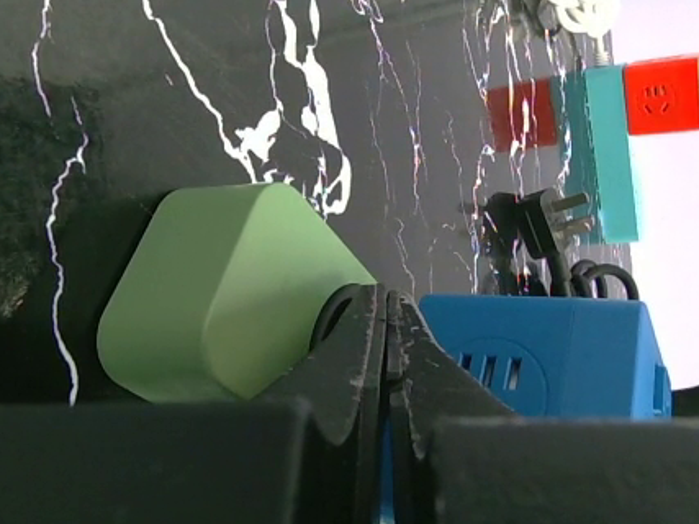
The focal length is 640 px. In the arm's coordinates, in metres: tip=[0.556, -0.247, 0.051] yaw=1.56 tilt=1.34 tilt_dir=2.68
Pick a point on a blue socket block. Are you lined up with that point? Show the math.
Blue socket block: at (554, 357)
Going straight down, the gripper lands at: (258, 311)
Offset right in the picture ~ 0.017 m
Offset up in the picture ~ -0.012 m
Picture right, in the arm's axes = (cos(yaw), sin(yaw)) = (cos(1.56), sin(1.56)) = (0.011, 1.000)
Picture up, in the arm's axes = (-sin(yaw), cos(yaw)) = (-1.000, 0.011)
Move = offset right * picture right + offset up * picture up = 0.017 * (0.011, 1.000) + (-0.012) * (-1.000, 0.011) = (0.012, 0.017) m
Target = tip + move = (0.556, -0.247) + (0.012, 0.017) = (0.568, -0.230) m
Distance to move = sqrt(0.012**2 + 0.017**2) = 0.021 m
Lined up (within 0.02 m)? 0.021 >= 0.02, so no
